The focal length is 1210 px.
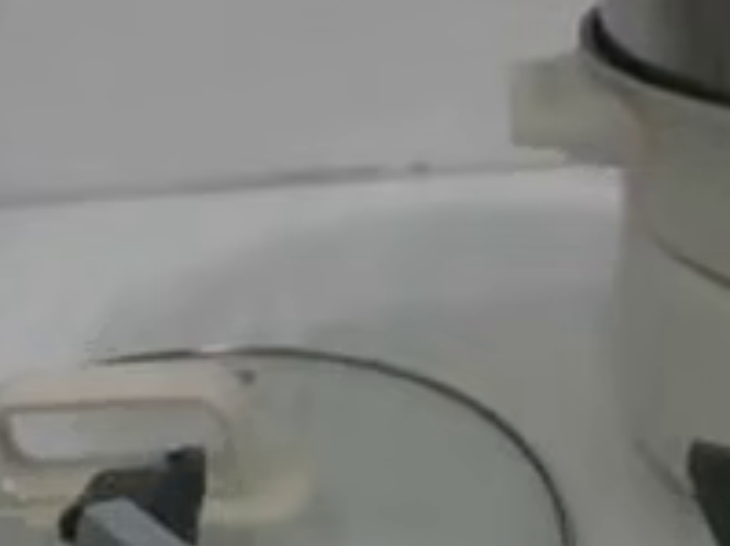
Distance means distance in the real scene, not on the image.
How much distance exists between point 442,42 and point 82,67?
22.0 cm

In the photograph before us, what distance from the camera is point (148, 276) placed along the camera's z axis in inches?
25.04

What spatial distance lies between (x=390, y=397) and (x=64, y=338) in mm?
174

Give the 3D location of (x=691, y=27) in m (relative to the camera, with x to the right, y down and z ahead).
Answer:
(0.094, -0.070, 0.339)

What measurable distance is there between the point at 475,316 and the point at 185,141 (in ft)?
0.89

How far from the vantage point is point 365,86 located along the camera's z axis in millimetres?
730

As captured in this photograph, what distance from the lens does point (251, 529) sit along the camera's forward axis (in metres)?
0.42

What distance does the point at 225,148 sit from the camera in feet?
2.46

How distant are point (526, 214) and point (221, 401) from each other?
1.080 feet

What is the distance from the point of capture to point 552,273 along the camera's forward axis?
599 mm

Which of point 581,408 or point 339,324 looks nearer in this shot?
point 581,408

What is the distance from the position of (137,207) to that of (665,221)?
1.389 feet

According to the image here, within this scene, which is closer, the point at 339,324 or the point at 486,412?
the point at 486,412

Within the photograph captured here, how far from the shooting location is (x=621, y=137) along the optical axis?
1.248 ft

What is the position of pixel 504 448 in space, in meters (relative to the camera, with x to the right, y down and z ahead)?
(0.052, 0.064, 0.452)

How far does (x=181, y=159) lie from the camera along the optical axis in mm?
754

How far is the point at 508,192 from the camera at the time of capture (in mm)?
701

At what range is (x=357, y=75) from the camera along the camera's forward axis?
2.384 ft

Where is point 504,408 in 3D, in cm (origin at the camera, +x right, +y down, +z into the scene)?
(5.6, 5.3, 48.4)

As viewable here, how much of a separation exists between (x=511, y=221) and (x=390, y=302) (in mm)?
115
